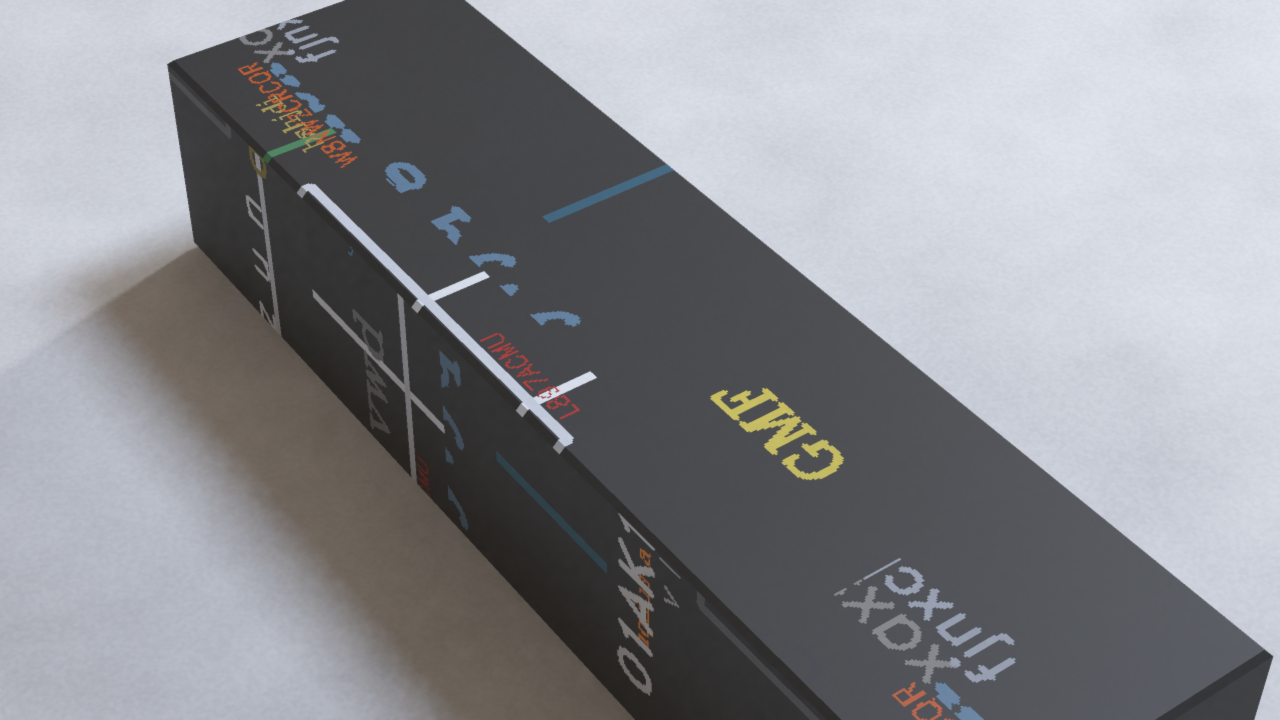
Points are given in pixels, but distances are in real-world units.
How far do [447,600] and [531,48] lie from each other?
13.1cm

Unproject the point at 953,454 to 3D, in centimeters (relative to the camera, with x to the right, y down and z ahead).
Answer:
(3.7, 1.1, 26.1)

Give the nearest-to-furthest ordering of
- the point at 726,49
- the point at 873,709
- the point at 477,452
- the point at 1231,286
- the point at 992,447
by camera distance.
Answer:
1. the point at 873,709
2. the point at 992,447
3. the point at 477,452
4. the point at 1231,286
5. the point at 726,49

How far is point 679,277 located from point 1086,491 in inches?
2.62

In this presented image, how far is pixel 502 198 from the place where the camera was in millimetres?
298

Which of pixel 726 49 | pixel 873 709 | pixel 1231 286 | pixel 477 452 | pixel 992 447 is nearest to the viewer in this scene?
pixel 873 709

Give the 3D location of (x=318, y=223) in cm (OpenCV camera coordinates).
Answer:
(-4.3, -1.8, 29.7)

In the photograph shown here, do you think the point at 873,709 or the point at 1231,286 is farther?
the point at 1231,286

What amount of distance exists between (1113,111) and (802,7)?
0.060m

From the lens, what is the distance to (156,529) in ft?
0.978

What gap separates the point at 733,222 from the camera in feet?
0.966

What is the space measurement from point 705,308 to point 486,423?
31 millimetres

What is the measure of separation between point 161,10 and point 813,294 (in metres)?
0.165

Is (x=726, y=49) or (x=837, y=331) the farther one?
(x=726, y=49)

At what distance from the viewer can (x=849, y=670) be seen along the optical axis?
0.773 ft

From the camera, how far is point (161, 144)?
36.5cm

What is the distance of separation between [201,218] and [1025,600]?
0.151 metres

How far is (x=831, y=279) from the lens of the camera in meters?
0.340

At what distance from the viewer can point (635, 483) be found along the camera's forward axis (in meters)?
0.257

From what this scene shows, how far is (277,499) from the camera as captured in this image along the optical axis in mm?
303

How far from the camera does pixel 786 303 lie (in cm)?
28.2

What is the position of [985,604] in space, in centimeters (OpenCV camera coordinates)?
(3.8, 2.7, 24.3)
